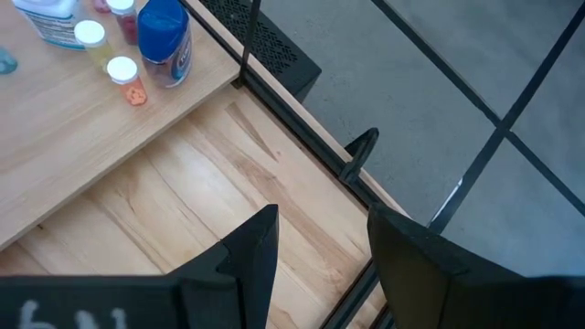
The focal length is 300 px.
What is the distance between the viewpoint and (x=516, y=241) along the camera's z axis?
5.060 ft

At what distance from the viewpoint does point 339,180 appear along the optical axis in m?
0.440

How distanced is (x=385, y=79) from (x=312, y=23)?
494mm

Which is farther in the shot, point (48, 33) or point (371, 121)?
point (371, 121)

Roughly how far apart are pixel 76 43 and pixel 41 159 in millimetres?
135

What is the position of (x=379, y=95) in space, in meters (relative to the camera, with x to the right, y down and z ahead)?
(0.441, -0.376, 1.571)

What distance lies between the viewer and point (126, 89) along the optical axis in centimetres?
31.6

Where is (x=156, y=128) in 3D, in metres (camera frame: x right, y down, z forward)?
(-0.163, -0.045, 0.346)

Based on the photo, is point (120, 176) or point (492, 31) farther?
point (492, 31)

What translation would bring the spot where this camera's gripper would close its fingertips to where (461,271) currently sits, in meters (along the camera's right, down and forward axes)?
(0.023, 0.003, -0.050)

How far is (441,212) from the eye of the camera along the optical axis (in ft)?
4.827

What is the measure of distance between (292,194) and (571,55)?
272.2 cm

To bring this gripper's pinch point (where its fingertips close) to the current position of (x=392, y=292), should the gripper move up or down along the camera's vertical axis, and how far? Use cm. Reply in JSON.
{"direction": "down", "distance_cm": 1.8}

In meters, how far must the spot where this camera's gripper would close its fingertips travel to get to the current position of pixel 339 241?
0.323

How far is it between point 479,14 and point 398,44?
2.453 ft

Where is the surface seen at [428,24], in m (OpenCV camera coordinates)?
(0.810, -0.875, 1.812)

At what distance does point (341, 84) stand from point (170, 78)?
1.289 metres

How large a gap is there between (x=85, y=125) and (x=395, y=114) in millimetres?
1469

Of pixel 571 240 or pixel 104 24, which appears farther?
pixel 571 240

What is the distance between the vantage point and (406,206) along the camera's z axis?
56.20 inches

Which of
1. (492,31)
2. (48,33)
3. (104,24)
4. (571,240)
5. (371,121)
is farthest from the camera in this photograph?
(492,31)

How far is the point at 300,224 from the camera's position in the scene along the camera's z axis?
1.338 feet

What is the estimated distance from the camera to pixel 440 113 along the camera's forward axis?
5.405 ft

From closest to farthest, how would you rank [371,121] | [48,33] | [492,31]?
[48,33]
[371,121]
[492,31]

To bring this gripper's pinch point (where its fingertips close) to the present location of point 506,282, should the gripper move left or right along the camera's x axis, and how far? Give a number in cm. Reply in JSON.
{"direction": "right", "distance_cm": 2.1}

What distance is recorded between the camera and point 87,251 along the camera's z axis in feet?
1.092

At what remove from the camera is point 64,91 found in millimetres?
328
